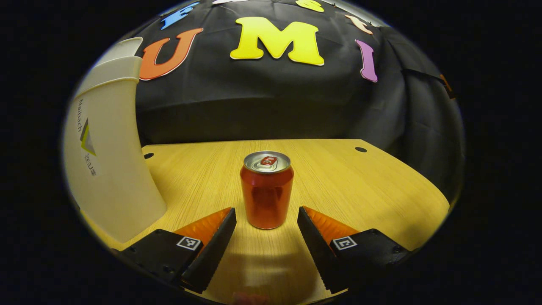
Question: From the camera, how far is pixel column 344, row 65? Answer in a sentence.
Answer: The camera is 14.9 inches from pixel column 344, row 65.

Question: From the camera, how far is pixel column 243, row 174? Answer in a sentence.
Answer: The camera is 5.9 inches from pixel column 243, row 174.

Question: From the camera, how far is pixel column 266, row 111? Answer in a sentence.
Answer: The camera is 18.1 inches from pixel column 266, row 111.

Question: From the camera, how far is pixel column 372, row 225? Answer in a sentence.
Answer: The camera is 6.1 inches from pixel column 372, row 225.

